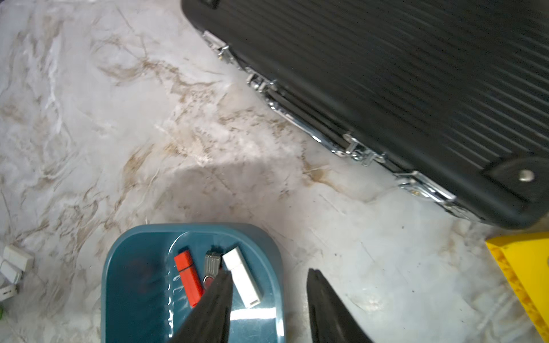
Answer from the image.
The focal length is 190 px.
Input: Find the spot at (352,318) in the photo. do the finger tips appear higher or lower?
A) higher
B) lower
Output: A
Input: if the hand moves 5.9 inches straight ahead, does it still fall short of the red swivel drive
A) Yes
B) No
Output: B
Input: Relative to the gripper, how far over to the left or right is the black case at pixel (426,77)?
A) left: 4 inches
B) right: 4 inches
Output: B
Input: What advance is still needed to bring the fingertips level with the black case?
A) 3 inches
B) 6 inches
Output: A
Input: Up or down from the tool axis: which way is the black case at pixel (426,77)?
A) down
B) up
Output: B
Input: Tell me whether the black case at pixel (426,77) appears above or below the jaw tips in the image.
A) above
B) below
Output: A
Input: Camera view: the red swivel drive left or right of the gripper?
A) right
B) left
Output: B
